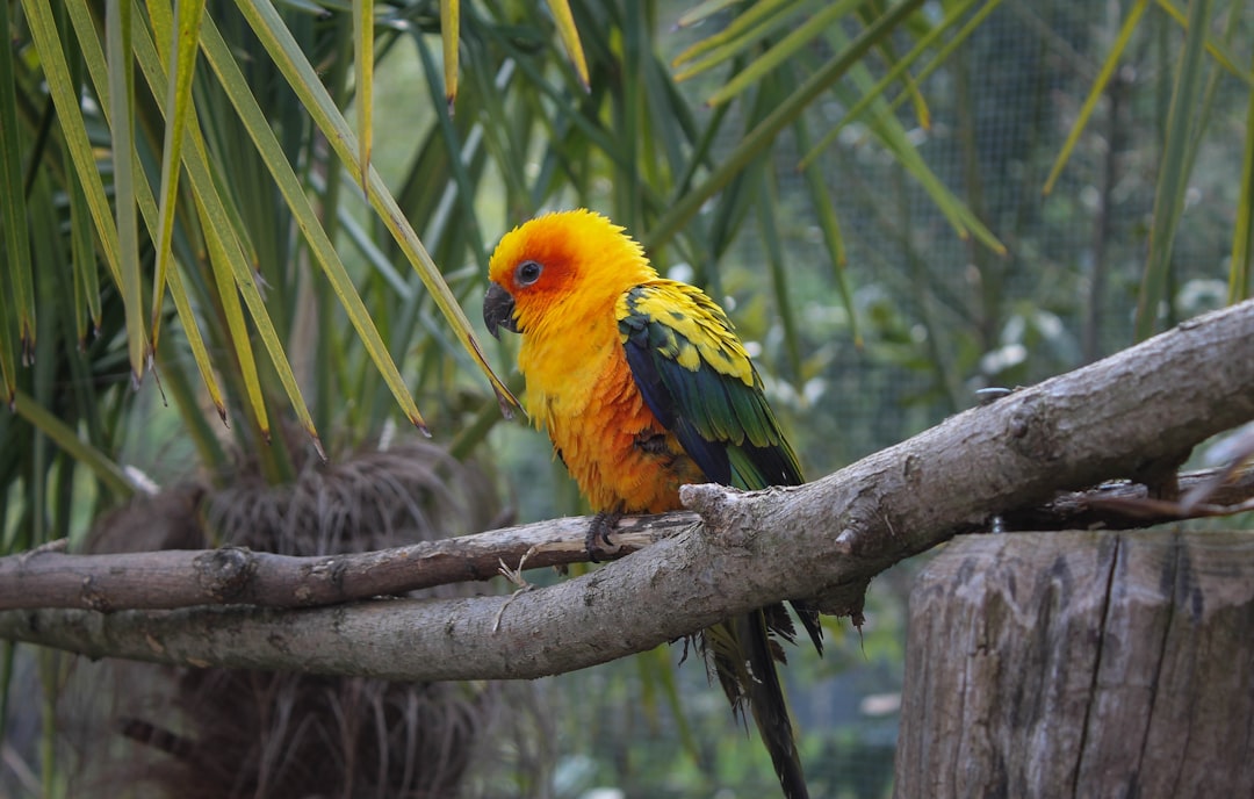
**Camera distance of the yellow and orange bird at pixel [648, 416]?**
682 millimeters.

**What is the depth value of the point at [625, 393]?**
683 millimeters.

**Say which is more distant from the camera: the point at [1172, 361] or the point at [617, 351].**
The point at [617, 351].

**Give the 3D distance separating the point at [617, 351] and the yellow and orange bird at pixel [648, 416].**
30 millimeters.

